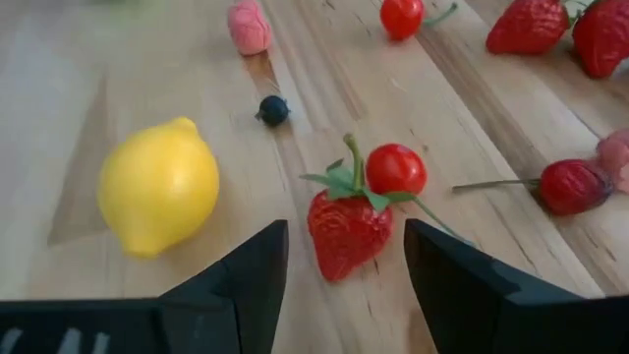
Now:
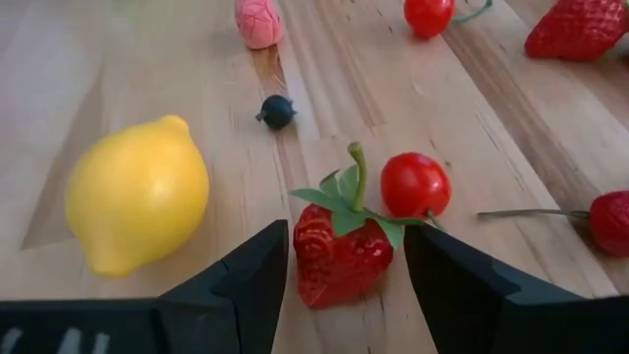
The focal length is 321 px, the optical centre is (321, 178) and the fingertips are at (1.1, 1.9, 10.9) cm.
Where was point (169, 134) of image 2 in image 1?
[182, 134]
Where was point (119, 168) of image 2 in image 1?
[143, 165]
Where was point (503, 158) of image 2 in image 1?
[471, 140]
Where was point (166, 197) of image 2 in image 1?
[185, 187]
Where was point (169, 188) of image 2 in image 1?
[187, 180]
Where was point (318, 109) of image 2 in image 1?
[310, 106]
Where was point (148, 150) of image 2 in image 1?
[167, 148]
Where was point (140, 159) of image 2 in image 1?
[159, 157]
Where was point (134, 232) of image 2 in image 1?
[160, 218]
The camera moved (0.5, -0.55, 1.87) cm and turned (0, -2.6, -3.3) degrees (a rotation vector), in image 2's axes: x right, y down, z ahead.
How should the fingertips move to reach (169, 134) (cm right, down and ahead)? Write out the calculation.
Match in image 1: (182, 134)
Lens distortion: small
With the camera's turn undone = (182, 134) rotated by (0, 2.6, 3.3) degrees = (202, 127)
Disparity in x = 202 - 169 = 33 px
Pixels from centre = 202 - 321 = -119 px
Depth = (focal length * move right - pixels from centre * move ahead) / disparity = (321 * 0.5 - (-119) * 1.87) / 33 = (160.5 - (-222.53)) / 33 = 383.03 / 33 = 11.6 cm
Right of the camera = (x - centre x) * depth / focal length = (169 - 321) * 11.6 / 321 = -5.5 cm
Down from the camera = (y - centre y) * depth / focal length = (134 - 178) * 11.6 / 321 = -1.6 cm
Offset = (right, down, depth) - fingertips = (-5.5, -1.6, 11.6) - (1.1, 1.9, 10.9) = (-6.6, -3.5, 0.7) cm
Is that point where the fingertips would close? no
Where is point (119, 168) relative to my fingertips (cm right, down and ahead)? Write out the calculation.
Match in image 1: (143, 165)
Lens distortion: small
With the camera's turn undone = (143, 165) rotated by (0, 2.6, 3.3) degrees = (163, 156)
Disparity in x = 163 - 119 = 44 px
Pixels from centre = 163 - 321 = -158 px
Depth = (focal length * move right - pixels from centre * move ahead) / disparity = (321 * 0.5 - (-158) * 1.87) / 44 = (160.5 - (-295.46)) / 44 = 455.96 / 44 = 10.4 cm
Right of the camera = (x - centre x) * depth / focal length = (119 - 321) * 10.4 / 321 = -6.5 cm
Down from the camera = (y - centre y) * depth / focal length = (168 - 178) * 10.4 / 321 = -0.3 cm
Offset = (right, down, depth) - fingertips = (-6.5, -0.3, 10.4) - (1.1, 1.9, 10.9) = (-7.6, -2.2, -0.5) cm
Is that point where the fingertips would close? no
